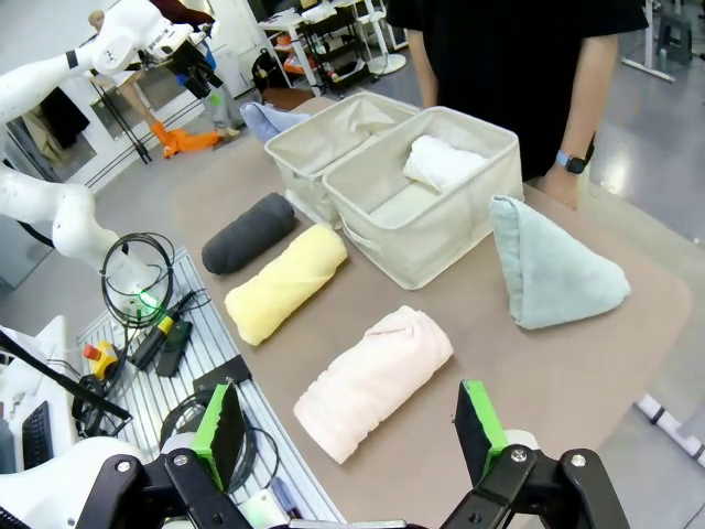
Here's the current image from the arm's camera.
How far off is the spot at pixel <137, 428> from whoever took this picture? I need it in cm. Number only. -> 79.5
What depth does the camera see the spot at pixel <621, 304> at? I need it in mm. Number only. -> 494
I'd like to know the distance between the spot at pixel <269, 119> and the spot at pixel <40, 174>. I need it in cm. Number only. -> 388.6
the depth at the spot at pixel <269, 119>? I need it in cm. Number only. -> 92.2
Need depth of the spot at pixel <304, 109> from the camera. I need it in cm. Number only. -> 118.2
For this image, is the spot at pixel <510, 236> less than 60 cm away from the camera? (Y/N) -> Y
